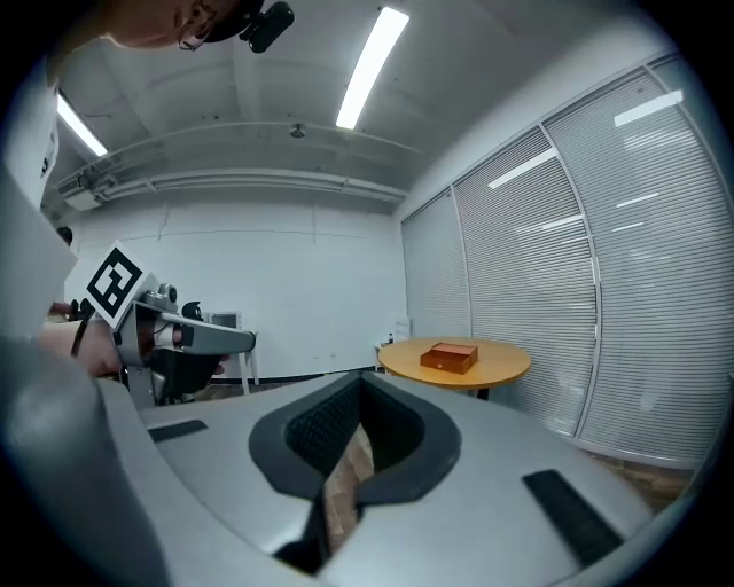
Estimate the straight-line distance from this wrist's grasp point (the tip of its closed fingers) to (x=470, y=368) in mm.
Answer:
922

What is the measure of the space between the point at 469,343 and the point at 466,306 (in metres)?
0.530

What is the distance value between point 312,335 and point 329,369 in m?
0.599

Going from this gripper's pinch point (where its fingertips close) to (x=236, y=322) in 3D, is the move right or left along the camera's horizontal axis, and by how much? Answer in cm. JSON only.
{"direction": "left", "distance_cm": 160.7}

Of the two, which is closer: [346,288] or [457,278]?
[457,278]

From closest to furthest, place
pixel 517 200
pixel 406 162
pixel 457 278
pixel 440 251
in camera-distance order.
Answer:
pixel 517 200
pixel 457 278
pixel 440 251
pixel 406 162

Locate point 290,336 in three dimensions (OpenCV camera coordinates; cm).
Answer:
(-109.7, 66.4, 234.6)

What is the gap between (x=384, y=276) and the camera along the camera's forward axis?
290.1 centimetres

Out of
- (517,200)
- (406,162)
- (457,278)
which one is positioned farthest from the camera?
(406,162)

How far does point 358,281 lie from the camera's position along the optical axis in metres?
2.749

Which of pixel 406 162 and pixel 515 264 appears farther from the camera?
pixel 406 162

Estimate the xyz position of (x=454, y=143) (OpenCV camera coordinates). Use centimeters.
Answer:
(103.7, -173.3, 155.3)

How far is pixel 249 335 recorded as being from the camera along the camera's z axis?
0.167 m

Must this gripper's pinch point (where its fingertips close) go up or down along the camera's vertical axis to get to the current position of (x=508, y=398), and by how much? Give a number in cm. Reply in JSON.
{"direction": "down", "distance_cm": 84.6}

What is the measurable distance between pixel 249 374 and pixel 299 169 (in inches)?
126.42

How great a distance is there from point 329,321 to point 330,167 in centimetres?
252.4

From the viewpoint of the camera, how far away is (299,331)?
7.853 feet

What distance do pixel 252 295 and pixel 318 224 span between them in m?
1.468

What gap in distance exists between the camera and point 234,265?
2.151m

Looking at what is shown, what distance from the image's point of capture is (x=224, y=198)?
212.2 cm

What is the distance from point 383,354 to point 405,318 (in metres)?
1.596

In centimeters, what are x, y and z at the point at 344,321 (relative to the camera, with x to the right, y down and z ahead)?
(-34.0, 47.7, 262.6)

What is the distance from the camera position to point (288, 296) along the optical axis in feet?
7.824

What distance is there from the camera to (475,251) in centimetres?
153.4

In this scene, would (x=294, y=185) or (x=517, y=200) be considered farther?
(x=294, y=185)

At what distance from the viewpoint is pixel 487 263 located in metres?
1.409

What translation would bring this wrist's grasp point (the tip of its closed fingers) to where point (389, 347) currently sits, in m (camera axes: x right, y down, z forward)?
(0.184, 0.398, 1.210)
